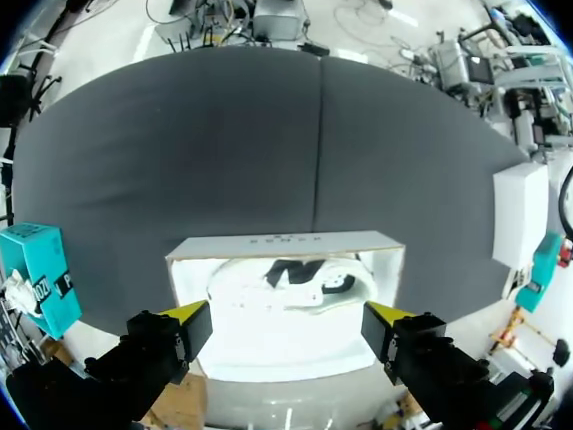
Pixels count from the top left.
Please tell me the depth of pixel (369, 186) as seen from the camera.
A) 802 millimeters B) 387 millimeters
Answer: B
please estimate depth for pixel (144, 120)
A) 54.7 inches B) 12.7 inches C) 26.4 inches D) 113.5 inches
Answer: B
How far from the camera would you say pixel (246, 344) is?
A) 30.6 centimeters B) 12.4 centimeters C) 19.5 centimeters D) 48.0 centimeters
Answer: A
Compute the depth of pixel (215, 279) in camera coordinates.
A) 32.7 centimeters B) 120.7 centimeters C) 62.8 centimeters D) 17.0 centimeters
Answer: A
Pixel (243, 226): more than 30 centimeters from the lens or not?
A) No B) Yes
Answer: B
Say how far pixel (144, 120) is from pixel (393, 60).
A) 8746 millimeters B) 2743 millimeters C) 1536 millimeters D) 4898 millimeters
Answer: C
